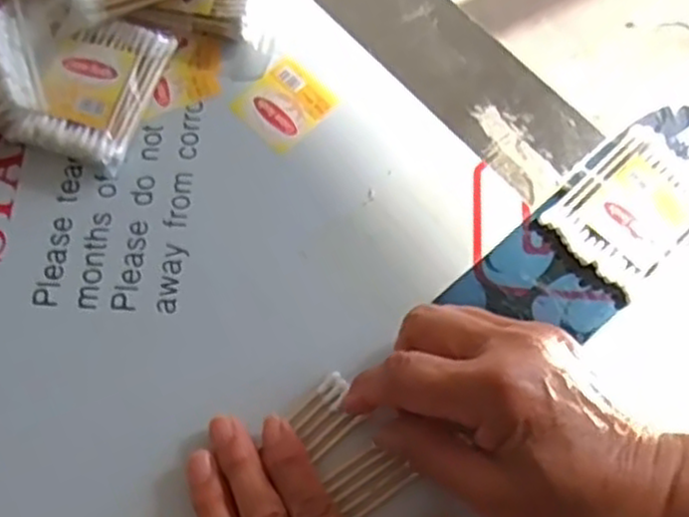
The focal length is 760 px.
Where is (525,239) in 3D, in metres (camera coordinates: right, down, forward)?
(0.087, -0.009, 0.368)

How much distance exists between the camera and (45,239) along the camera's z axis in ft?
1.188

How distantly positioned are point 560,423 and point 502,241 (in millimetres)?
118

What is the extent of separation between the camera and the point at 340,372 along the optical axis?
34.4cm

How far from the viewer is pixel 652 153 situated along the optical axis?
376 millimetres

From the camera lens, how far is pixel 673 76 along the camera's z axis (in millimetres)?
936

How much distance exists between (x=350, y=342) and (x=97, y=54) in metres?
0.190

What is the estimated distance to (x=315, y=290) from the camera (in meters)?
0.359

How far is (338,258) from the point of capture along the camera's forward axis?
14.32 inches

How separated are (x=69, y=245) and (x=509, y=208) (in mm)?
213

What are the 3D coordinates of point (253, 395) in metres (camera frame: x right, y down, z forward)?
(-0.040, 0.061, 0.337)

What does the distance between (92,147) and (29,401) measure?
12.1cm

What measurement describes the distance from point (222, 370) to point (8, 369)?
3.78 inches

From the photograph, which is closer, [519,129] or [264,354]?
[264,354]

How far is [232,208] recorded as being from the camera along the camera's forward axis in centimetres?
37.1

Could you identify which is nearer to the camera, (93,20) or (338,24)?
(93,20)

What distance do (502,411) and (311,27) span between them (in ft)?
0.764

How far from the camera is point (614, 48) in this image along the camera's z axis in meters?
0.951

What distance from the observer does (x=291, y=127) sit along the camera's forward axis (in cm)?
38.4

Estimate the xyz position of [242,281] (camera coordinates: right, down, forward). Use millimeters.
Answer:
(-48, 11, 359)
